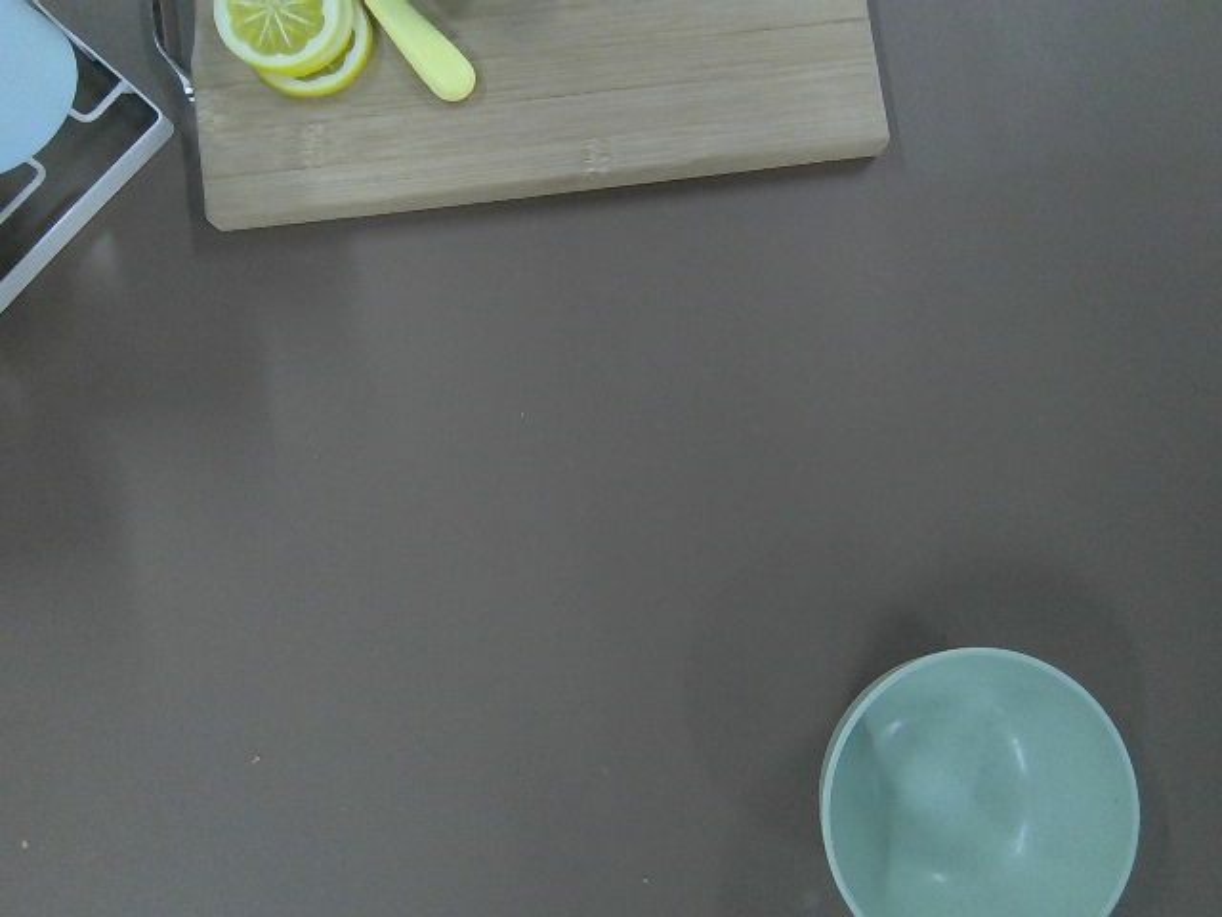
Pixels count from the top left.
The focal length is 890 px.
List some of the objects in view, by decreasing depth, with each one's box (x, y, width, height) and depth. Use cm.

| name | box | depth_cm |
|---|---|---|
| wooden cutting board | [193, 0, 695, 229] | 42.7 |
| metal dish rack | [0, 2, 174, 309] | 42.7 |
| yellow-green handled knife | [365, 0, 110, 101] | 41.7 |
| light green bowl | [819, 648, 321, 269] | 41.6 |
| lemon slice | [256, 8, 118, 89] | 41.5 |
| light blue plate | [0, 0, 76, 172] | 33.5 |

